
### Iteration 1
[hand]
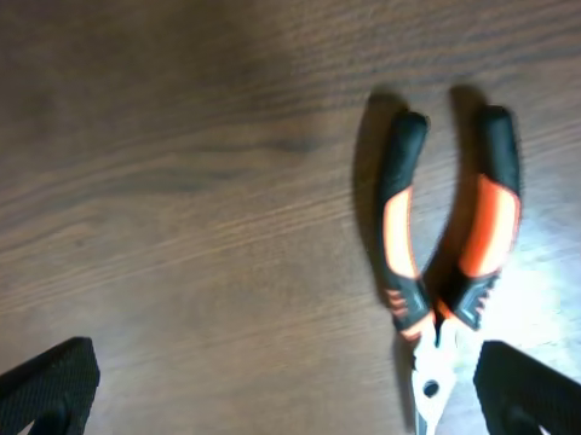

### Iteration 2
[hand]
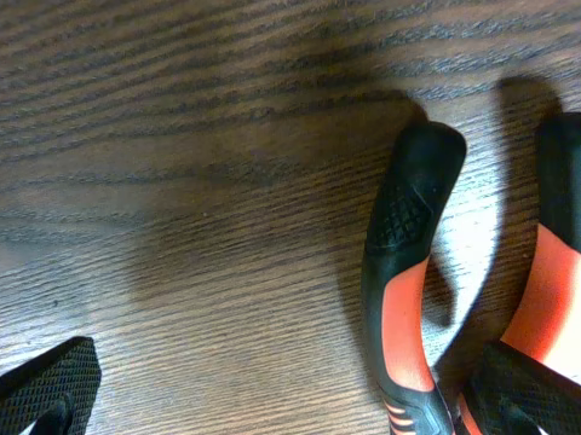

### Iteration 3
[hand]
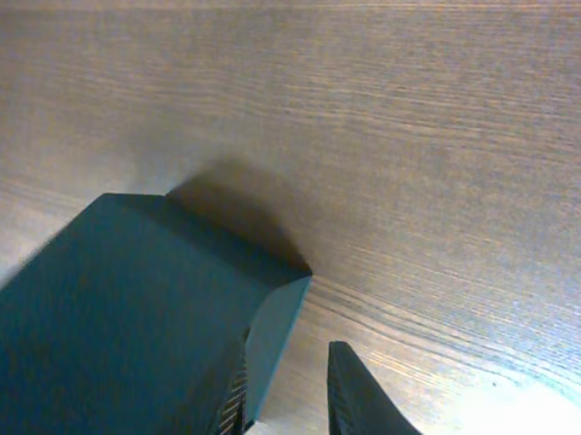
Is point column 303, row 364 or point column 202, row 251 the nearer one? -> Point column 202, row 251, I think.
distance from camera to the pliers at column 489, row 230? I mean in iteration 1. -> 147 mm, roughly.
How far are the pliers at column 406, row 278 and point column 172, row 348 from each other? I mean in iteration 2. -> ~69 mm
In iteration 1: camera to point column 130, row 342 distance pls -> Looks like 187 mm.
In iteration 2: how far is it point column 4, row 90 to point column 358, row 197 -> Roughly 83 mm.
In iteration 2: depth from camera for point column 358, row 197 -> Around 94 mm.
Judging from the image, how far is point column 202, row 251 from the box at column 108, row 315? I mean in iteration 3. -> About 87 mm apart.
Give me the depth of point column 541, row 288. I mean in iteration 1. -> That's 172 mm.
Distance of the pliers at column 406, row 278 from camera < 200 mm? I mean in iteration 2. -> yes
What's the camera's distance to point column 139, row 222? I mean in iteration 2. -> The depth is 97 mm.
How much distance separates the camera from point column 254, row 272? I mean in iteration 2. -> Approximately 102 mm.
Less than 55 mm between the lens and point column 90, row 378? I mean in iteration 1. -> no
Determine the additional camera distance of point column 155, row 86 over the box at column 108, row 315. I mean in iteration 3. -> Around 154 mm deeper.
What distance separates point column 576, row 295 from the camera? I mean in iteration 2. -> Estimated at 84 mm.
